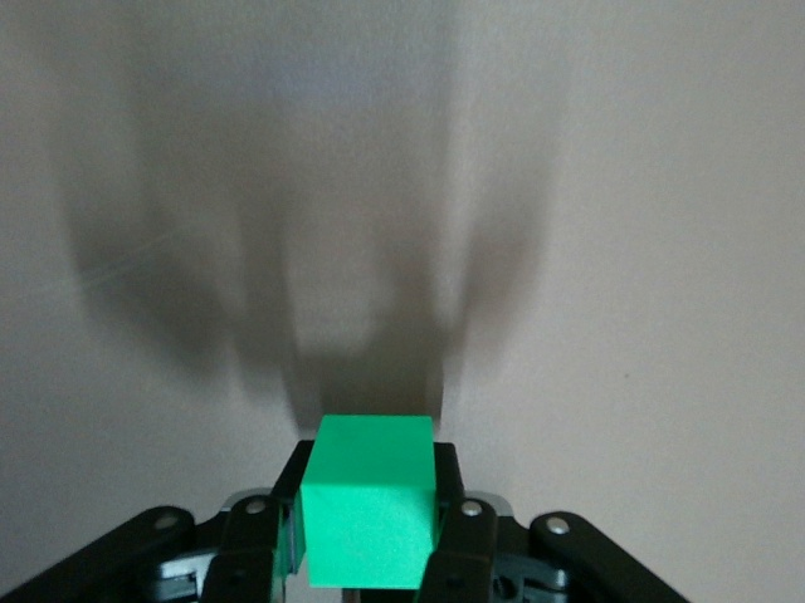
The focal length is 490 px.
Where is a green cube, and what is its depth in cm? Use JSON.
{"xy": [370, 515], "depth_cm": 12.8}
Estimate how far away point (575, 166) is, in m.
0.146
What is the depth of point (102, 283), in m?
0.151
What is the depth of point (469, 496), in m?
0.128
